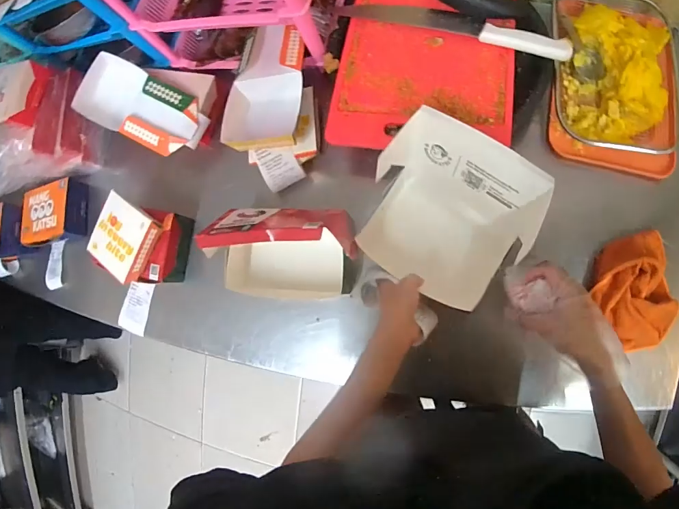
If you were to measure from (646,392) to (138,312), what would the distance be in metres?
0.860

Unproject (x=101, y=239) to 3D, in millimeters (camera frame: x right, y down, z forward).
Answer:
(-380, -19, 592)

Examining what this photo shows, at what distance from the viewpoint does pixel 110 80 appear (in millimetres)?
606

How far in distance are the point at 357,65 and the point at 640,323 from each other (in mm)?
556

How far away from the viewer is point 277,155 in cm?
60.1

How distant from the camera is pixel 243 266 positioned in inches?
25.52

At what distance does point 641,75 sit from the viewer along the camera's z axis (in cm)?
47.1

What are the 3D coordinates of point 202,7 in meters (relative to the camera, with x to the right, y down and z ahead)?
(-0.224, -0.376, 0.546)

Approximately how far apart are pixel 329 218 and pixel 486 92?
26.8cm

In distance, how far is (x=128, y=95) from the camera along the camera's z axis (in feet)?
2.008

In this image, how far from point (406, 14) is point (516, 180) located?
0.312 meters

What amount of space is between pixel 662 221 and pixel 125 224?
2.705ft

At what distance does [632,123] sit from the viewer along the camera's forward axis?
1.618 feet

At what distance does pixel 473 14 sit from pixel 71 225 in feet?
2.693

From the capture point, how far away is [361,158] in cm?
68.7

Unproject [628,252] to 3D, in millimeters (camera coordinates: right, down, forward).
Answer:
(406, 2, 492)

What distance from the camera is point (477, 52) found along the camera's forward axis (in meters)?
0.514

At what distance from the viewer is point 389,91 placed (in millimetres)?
533
